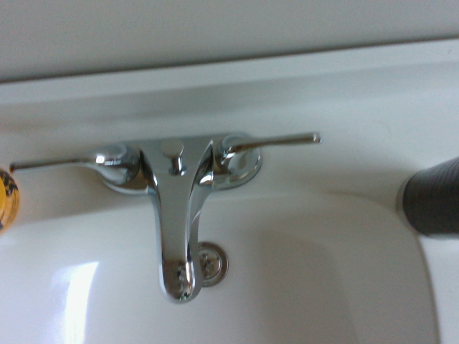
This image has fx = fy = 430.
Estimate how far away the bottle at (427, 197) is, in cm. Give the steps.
Real span: about 5.7 cm
Edges: (427, 168), (427, 236)
Span in the image = 236 - 168 = 68 px
Depth = focal length * real span / span in the image = 430 * 5.7 / 68 = 36.0 cm
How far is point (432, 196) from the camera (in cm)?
33.3
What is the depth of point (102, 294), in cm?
37.2
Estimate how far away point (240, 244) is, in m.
0.377
